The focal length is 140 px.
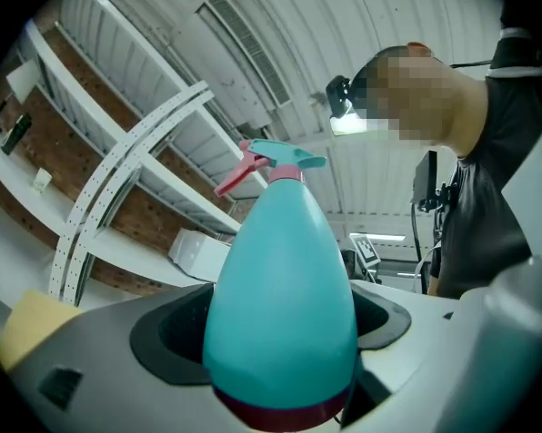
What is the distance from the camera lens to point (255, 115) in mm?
1285

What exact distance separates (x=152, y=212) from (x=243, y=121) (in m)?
1.333

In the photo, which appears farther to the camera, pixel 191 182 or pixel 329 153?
pixel 329 153

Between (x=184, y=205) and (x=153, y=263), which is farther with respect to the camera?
(x=184, y=205)

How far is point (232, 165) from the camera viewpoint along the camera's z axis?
1.062 meters

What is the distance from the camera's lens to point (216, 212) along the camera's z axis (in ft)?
2.561

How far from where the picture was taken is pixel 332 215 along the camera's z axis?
301.3cm

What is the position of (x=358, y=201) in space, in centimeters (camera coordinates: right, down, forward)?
(165.9, -29.3, 233.9)

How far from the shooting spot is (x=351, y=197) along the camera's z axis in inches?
91.97

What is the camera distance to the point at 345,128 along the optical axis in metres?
1.043

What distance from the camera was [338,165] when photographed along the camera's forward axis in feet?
6.085

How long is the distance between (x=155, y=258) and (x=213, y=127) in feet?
2.880

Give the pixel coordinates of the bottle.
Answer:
[282, 290]

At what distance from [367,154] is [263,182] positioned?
1485mm

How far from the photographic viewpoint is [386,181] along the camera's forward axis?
169.2cm

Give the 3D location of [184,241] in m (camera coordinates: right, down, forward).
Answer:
(-0.589, 0.173, 0.845)

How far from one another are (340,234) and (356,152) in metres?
2.827

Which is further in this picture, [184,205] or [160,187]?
[184,205]
